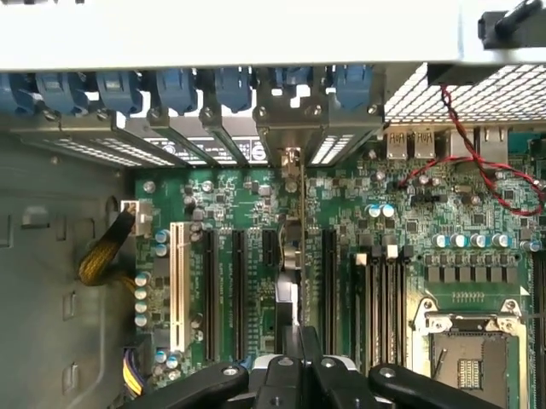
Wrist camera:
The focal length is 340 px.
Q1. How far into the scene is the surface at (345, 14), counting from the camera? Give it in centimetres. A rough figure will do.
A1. 8 cm

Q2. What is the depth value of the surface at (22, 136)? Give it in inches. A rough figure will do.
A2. 5 in

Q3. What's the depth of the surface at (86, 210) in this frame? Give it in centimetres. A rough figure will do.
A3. 19 cm

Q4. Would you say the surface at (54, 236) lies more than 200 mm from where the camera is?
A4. no

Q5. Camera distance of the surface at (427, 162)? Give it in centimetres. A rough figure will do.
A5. 23 cm

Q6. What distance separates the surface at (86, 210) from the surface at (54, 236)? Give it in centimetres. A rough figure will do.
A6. 3 cm

